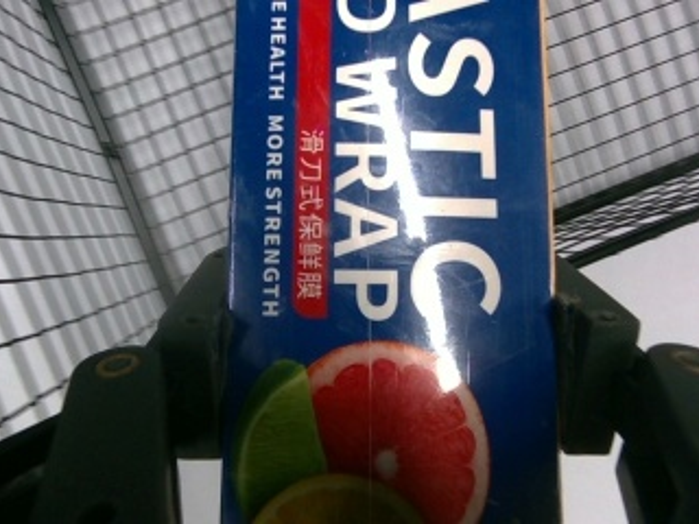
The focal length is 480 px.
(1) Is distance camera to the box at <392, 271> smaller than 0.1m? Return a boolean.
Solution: True
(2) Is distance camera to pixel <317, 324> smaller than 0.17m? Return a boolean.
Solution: True
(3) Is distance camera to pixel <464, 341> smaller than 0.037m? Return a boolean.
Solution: False
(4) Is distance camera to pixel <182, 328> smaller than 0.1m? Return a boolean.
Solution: True
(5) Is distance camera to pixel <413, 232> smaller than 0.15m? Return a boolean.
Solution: True
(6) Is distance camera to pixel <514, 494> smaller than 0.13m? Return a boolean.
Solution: True
